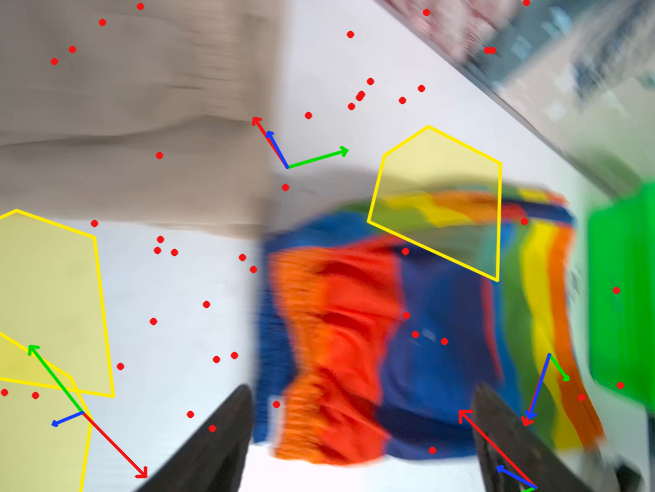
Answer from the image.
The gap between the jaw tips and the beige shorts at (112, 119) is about 0.223 m.
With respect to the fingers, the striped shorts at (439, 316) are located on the right.
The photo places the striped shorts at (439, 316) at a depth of 0.285 m.
